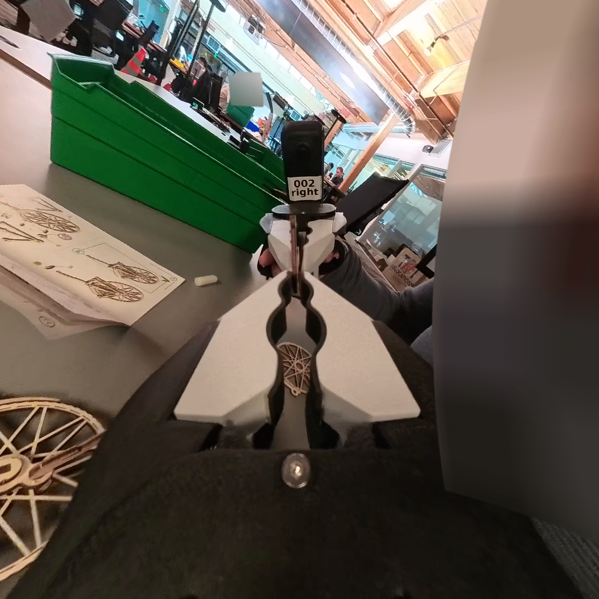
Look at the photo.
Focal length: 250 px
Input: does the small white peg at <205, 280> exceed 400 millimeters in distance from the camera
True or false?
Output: False
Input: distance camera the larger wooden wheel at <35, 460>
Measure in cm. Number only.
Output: 11
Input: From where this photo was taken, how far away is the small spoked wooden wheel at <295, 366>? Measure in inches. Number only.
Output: 11
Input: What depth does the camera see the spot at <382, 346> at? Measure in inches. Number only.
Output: 3
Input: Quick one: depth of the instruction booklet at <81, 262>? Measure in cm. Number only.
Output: 21
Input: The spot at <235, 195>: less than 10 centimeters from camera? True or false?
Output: False
